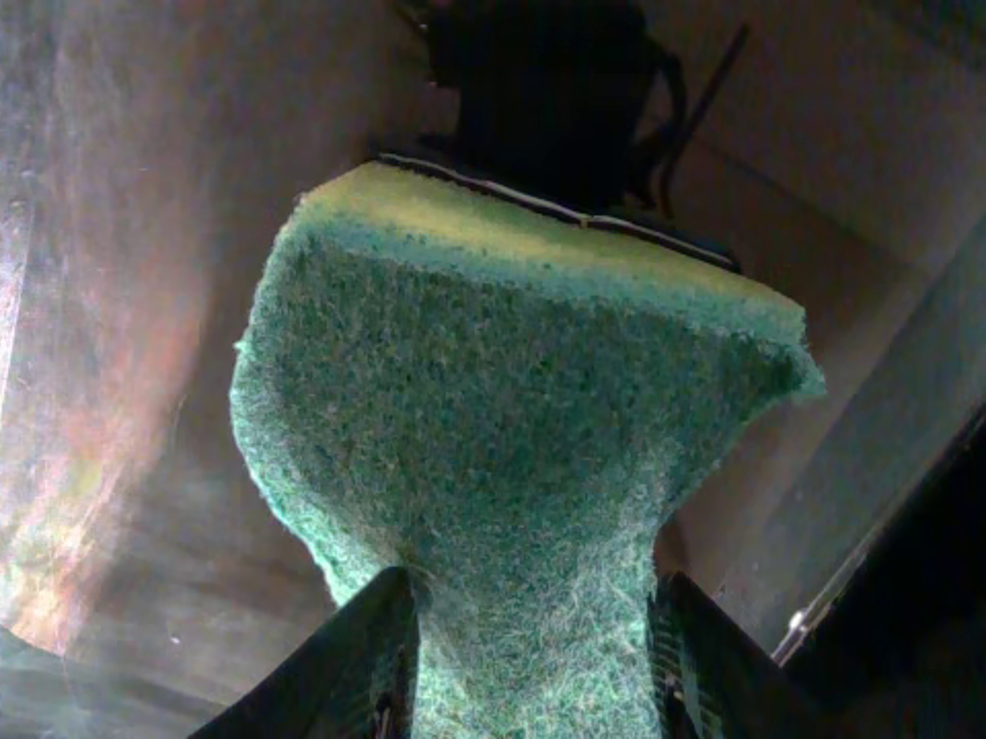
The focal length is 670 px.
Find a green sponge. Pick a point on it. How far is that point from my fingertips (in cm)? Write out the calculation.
Where the fingertips would meet: at (526, 605), depth ≈ 9.5 cm
Green sponge: at (512, 370), depth ≈ 7.8 cm
Forward = object depth − fingertip depth = 7.8 − 9.5 = -1.7 cm
Right of the fingertips ≈ -0.1 cm
Down from the fingertips ≈ -3.4 cm
Distance = √(forward² + right² + down²) = √((-1.7)² + (-0.1)² + (-3.4)²) = 3.8 cm
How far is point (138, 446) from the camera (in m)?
0.115
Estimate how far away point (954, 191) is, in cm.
9.9
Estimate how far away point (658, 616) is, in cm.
9.0
